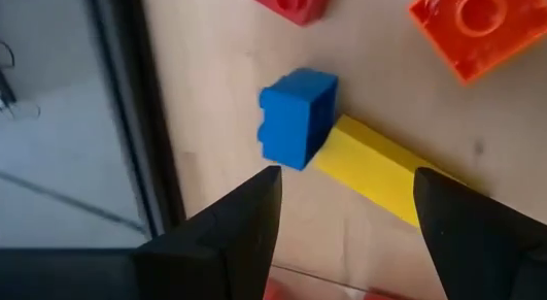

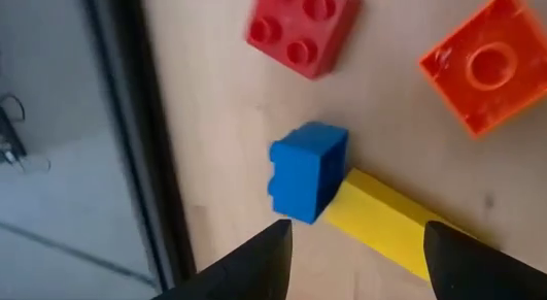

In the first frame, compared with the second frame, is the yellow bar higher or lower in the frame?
higher
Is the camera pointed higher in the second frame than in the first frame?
yes
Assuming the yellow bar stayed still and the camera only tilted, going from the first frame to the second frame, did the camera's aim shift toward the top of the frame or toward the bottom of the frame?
toward the top of the frame
